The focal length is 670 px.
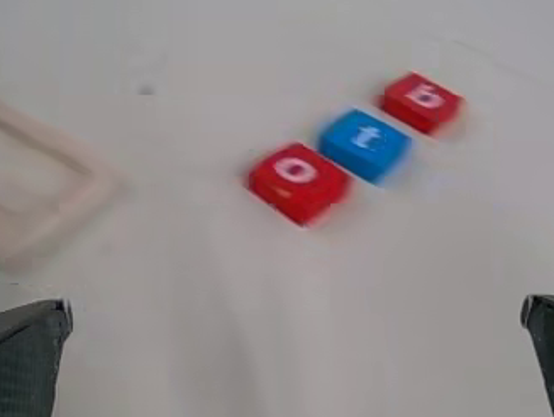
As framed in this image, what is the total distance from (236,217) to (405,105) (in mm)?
116

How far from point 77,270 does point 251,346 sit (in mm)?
65

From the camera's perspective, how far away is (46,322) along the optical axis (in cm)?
9.3

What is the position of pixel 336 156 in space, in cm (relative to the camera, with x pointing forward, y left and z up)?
(29.7, -2.6, 2.2)

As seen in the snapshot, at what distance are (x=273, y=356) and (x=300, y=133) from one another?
0.416 feet

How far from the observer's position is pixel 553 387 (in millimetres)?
96

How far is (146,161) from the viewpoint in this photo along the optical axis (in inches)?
10.79

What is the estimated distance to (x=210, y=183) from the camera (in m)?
0.269

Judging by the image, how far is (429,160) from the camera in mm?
308

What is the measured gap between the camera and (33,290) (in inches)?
8.41

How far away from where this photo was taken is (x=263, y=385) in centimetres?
19.8

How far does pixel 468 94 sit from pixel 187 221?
0.182 m

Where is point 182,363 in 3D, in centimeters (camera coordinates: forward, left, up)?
(19.9, 2.9, -4.7)

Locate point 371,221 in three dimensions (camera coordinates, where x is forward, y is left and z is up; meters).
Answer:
(0.270, -0.038, -0.005)

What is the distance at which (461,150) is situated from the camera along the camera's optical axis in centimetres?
31.7

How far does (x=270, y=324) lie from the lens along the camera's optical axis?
0.216 metres
